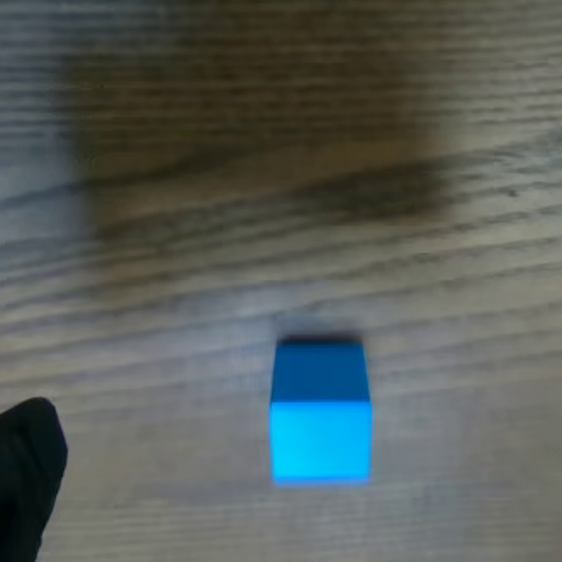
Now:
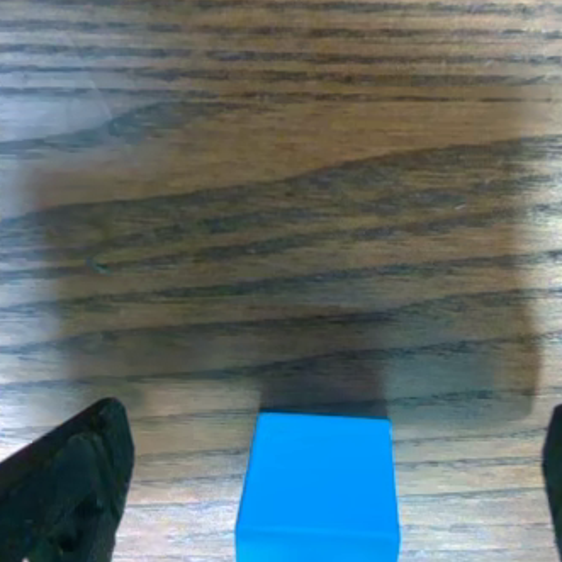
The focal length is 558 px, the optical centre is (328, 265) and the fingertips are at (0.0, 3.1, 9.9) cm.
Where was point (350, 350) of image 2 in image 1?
[334, 296]
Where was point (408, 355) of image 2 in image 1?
[373, 298]
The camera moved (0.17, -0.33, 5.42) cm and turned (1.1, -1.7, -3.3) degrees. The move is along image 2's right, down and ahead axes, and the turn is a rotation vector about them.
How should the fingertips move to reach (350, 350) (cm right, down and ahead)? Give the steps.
In image 1: (334, 296)
Lens distortion: small
Corrected for the turn = (334, 296) rotated by (-1.1, 1.7, 3.3) degrees = (348, 308)
Shift in y = 308 - 350 = -42 px
Pixels from centre = 308 - 265 = 43 px
Depth = (focal length * move down - pixels from centre * move ahead) / shift = (558 * (-0.33) - 43 * 5.42) / (-42) = (-184.14 - 233.06) / (-42) = -417.2 / (-42) = 9.9 cm
Right of the camera = (x - centre x) * depth / focal length = (350 - 328) * 9.9 / 558 = 0.4 cm
Down from the camera = (y - centre y) * depth / focal length = (350 - 265) * 9.9 / 558 = 1.5 cm
From the fingertips = (right, down, depth) - fingertips = (0.4, 1.5, 9.9) - (0.0, 3.1, 9.9) = (0.4, -1.6, 0.0) cm
Would closing now pinch that exact spot? maybe
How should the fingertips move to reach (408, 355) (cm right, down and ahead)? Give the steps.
In image 1: (373, 298)
Lens distortion: small
Corrected for the turn = (373, 298) rotated by (-1.1, 1.7, 3.3) degrees = (387, 312)
Shift in y = 312 - 355 = -43 px
Pixels from centre = 312 - 265 = 47 px
Depth = (focal length * move down - pixels from centre * move ahead) / shift = (558 * (-0.33) - 47 * 5.42) / (-43) = (-184.14 - 254.74) / (-43) = -438.88 / (-43) = 10.2 cm
Right of the camera = (x - centre x) * depth / focal length = (408 - 328) * 10.2 / 558 = 1.5 cm
Down from the camera = (y - centre y) * depth / focal length = (355 - 265) * 10.2 / 558 = 1.6 cm
From the fingertips = (right, down, depth) - fingertips = (1.5, 1.6, 10.2) - (0.0, 3.1, 9.9) = (1.5, -1.5, 0.3) cm
Would closing now pinch that exact spot? maybe
